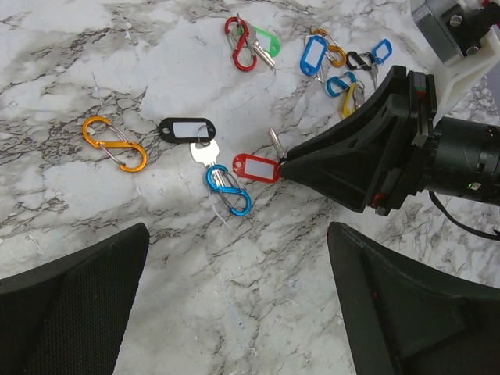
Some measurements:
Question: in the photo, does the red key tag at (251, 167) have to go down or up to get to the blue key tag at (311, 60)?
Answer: Up.

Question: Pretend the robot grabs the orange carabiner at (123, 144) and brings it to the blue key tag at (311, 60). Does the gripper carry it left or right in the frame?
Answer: Right.

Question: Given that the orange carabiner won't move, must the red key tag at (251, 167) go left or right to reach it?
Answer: Left.

